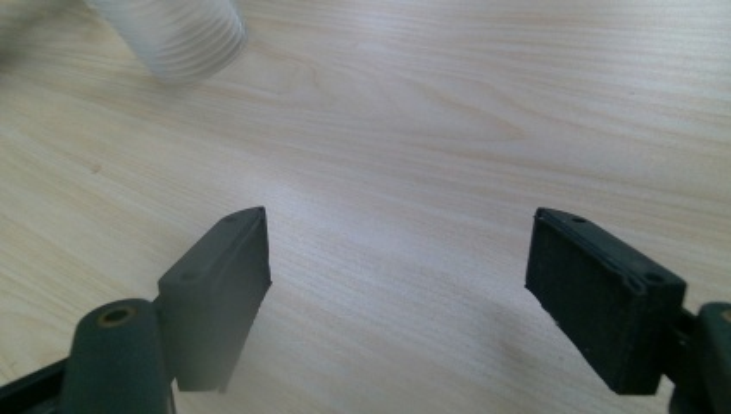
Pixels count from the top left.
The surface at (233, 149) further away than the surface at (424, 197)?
yes

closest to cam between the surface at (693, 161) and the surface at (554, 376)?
the surface at (554, 376)

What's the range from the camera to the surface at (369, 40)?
219 mm

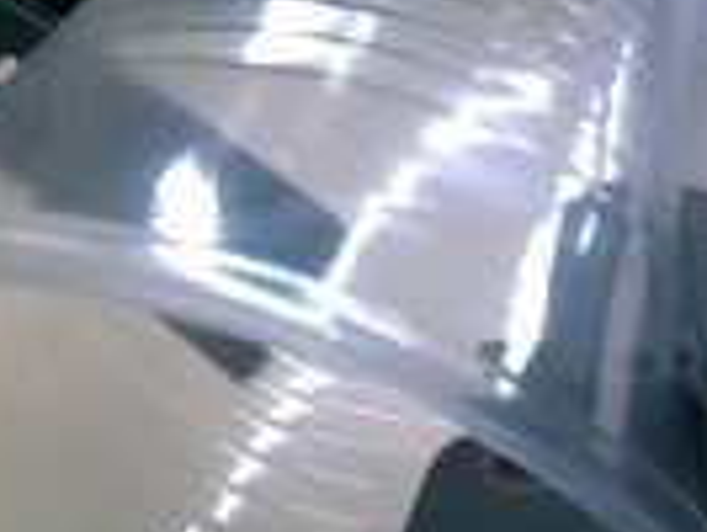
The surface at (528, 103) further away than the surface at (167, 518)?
no

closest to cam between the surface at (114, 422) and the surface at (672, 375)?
the surface at (672, 375)

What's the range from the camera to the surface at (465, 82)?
88 mm

